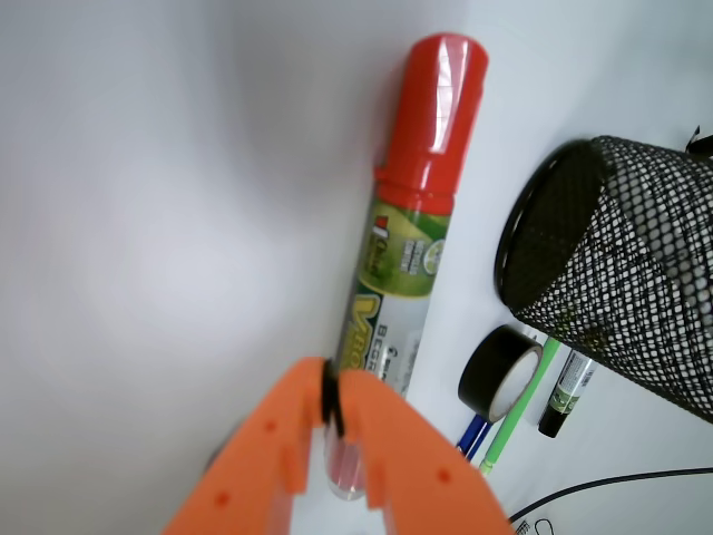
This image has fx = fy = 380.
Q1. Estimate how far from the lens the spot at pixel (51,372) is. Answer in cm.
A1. I'd say 6.6 cm.

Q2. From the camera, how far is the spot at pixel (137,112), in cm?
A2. It's 5.8 cm away.

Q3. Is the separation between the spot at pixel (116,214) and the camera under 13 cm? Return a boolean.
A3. true

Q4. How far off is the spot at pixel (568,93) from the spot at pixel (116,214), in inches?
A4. My estimate is 5.9 in.

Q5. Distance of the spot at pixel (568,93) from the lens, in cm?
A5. Depth: 14.0 cm.

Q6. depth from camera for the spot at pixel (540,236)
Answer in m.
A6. 0.142 m, roughly.

